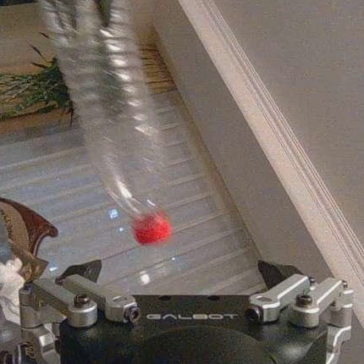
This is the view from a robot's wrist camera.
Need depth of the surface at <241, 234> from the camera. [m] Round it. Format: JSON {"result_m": 2.93}
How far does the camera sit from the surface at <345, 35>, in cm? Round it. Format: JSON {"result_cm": 179}
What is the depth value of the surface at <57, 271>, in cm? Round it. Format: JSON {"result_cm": 243}
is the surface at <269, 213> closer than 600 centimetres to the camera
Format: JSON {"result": true}
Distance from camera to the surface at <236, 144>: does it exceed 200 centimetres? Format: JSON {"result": true}
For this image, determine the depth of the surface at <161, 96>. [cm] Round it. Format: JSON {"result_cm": 334}
